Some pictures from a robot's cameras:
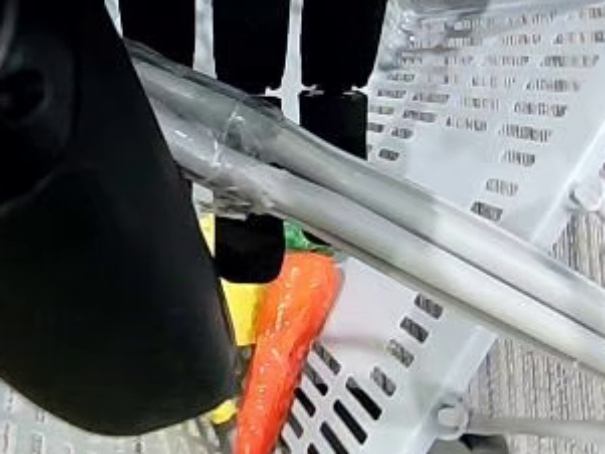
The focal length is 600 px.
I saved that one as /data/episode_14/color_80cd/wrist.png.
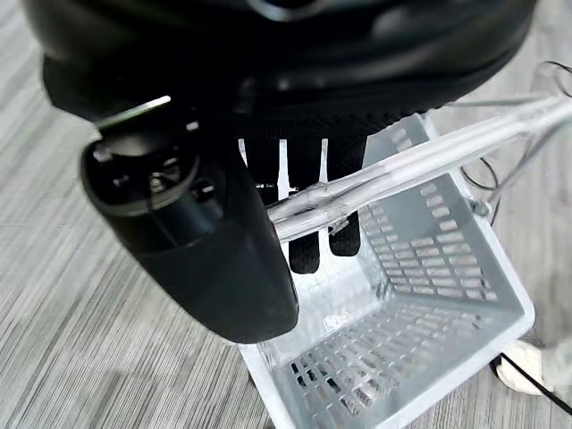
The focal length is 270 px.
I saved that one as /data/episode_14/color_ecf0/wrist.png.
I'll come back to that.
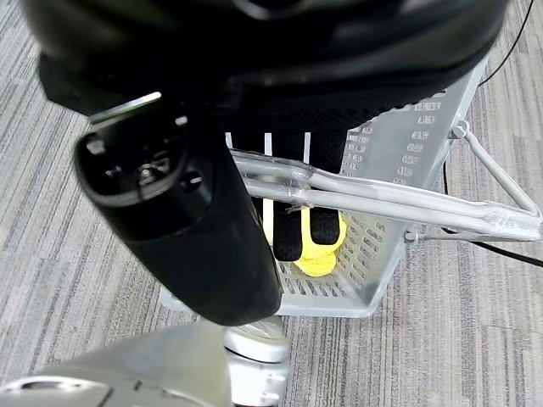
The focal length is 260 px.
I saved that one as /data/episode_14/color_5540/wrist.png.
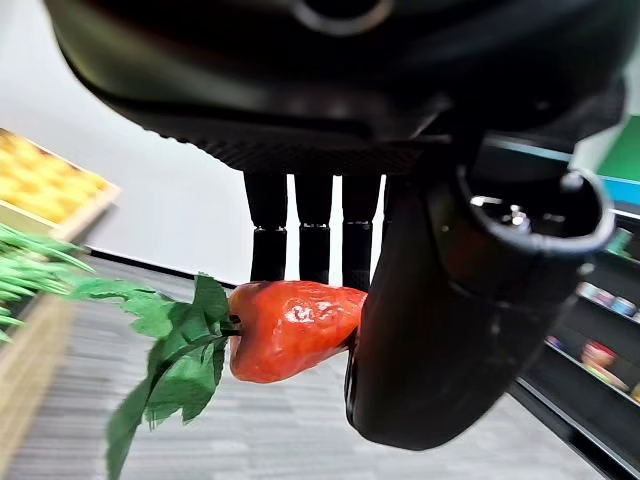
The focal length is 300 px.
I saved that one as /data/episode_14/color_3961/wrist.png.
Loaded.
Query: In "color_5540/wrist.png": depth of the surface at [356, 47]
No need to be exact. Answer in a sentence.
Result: Its depth is about 44 millimeters.
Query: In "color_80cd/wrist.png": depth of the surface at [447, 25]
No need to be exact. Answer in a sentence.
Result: The camera is 424 millimeters from the surface at [447, 25].
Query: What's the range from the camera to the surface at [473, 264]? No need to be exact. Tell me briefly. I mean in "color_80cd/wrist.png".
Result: Estimated at 138 millimeters.
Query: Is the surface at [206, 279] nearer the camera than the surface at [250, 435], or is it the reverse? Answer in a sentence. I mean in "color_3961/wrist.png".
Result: The surface at [206, 279] sits closer.
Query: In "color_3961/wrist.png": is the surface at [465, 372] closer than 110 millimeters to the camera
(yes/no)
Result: yes
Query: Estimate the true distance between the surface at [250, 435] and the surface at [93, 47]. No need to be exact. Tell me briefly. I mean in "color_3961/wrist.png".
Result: Straight line: 1224 millimeters.
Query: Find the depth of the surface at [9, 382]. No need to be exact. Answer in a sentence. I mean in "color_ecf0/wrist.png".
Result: Its depth is about 501 millimeters.
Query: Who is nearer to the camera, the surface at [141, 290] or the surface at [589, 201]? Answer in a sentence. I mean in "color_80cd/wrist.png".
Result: That's the surface at [141, 290].
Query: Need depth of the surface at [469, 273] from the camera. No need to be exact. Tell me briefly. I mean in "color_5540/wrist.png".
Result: Somewhere near 670 millimeters.
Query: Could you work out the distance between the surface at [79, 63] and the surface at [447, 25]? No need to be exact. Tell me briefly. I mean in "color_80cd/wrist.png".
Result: Best guess: 413 millimeters.
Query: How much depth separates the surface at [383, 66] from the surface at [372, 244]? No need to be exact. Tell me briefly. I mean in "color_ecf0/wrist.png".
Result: 432 millimeters.
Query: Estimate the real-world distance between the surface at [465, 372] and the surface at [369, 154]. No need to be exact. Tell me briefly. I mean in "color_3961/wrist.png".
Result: Looks like 51 millimeters.
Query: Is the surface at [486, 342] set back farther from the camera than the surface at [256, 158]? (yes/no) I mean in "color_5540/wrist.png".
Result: yes
